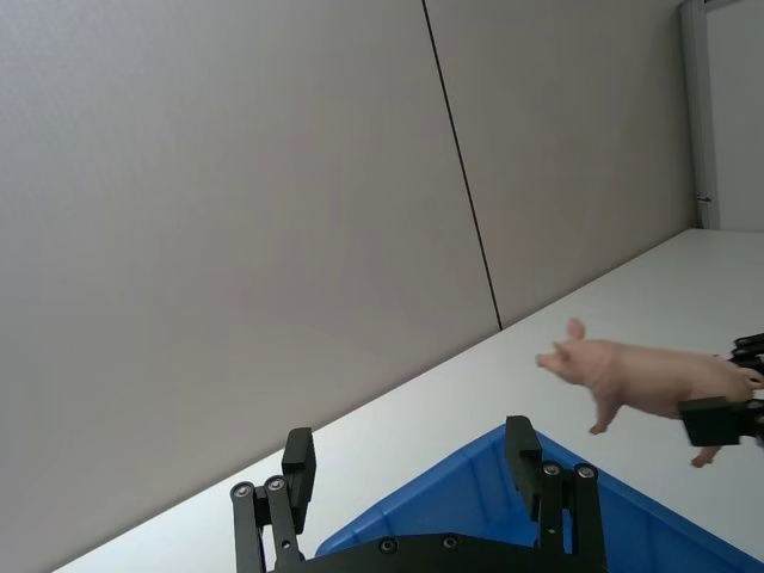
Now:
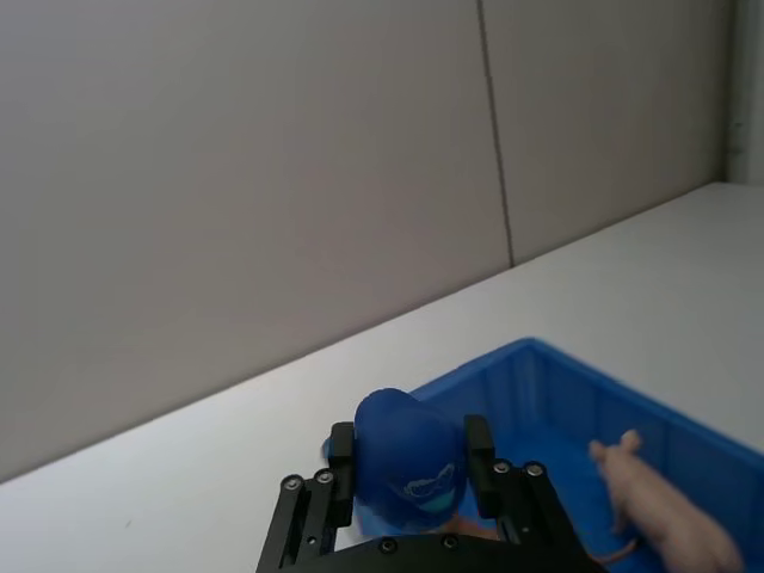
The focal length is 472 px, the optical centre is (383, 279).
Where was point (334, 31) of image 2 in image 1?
[310, 131]
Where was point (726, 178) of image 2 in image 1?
[700, 224]
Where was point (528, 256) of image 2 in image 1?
[514, 317]
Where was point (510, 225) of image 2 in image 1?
[494, 290]
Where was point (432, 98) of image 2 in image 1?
[408, 181]
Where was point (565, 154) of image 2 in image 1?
[540, 218]
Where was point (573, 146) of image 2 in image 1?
[548, 209]
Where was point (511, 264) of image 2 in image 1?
[499, 327]
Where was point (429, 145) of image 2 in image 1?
[408, 224]
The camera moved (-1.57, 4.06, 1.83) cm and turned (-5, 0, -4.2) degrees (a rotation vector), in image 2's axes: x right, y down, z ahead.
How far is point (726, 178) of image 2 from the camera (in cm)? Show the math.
Match in image 1: (700, 224)
Lens distortion: small
With the camera's turn undone = (700, 224) rotated by (5, 0, 4.2) degrees = (709, 206)
Disparity in y = 206 - 178 = 28 px
Pixels from centre = 206 - 279 = -73 px
Depth = (focal length * move down - pixels from centre * move ahead) / disparity = (472 * 4.06 - (-73) * 1.83) / 28 = (1916.32 - (-133.59)) / 28 = 2049.91 / 28 = 73.2 cm
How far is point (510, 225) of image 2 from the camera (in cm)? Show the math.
Match in image 1: (494, 290)
Lens distortion: small
With the camera's turn undone = (494, 290) rotated by (5, 0, 4.2) degrees = (495, 257)
Disparity in y = 257 - 225 = 32 px
Pixels from centre = 257 - 279 = -22 px
Depth = (focal length * move down - pixels from centre * move ahead) / disparity = (472 * 4.06 - (-22) * 1.83) / 32 = (1916.32 - (-40.26)) / 32 = 1956.58 / 32 = 61.1 cm
